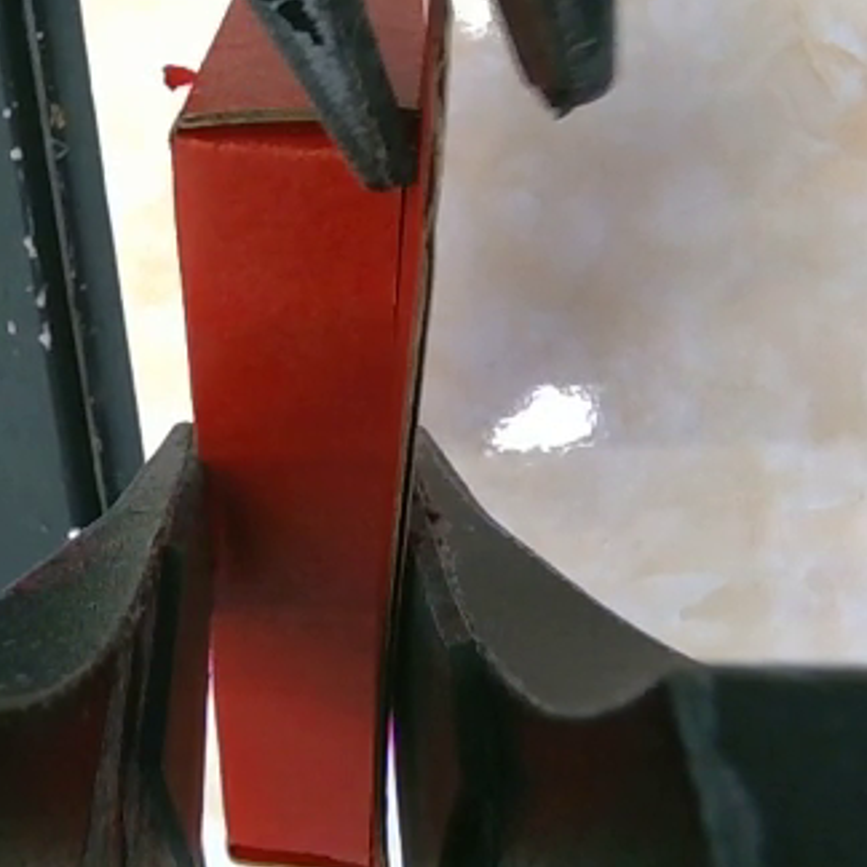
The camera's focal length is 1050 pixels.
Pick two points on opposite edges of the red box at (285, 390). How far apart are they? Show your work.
Real size ≈ 2.5 cm
Endpoints: (194, 383), (413, 400)
Size in pixels = √((413 − 194)² + (400 − 383)²) = 220 px
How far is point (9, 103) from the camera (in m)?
0.25
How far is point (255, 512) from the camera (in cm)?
12.6
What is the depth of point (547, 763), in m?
0.05
